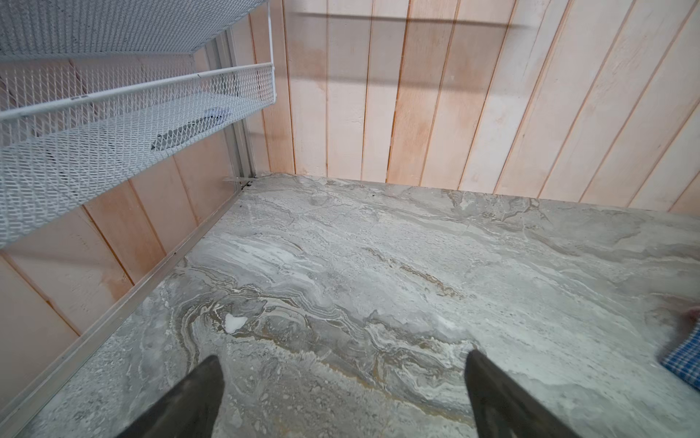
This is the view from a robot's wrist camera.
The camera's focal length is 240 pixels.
> Is the separation between the point at x=316, y=54 and the camera under 30 inches? (yes/no)
Yes
> What's the distance from my viewpoint to the point at x=629, y=327? Use a full sentence.
From the look of it, the point at x=629, y=327 is 9.2 inches from the camera.
> What's the camera's distance to the point at x=614, y=245? Use a full sentence.
The distance between the lens and the point at x=614, y=245 is 12.9 inches.
> How far into the scene is the point at x=549, y=28, counting from the camera? Use a full sentence.
The picture puts the point at x=549, y=28 at a depth of 13.1 inches.
> I need to know: is the point at x=184, y=414 over 1.3 inches from the camera? (yes/no)
Yes
> Find the distance between the point at x=591, y=139 and the camera. Use a full sentence.
The z-distance from the camera to the point at x=591, y=139 is 15.2 inches.
> I'd like to know the distance between the point at x=629, y=327 and the point at x=316, y=54. Use a full sentence.
The real-world distance between the point at x=629, y=327 and the point at x=316, y=54 is approximately 19.5 inches.
> What depth does the camera see the point at x=175, y=196 at? Use a full sentence.
The picture puts the point at x=175, y=196 at a depth of 14.4 inches.
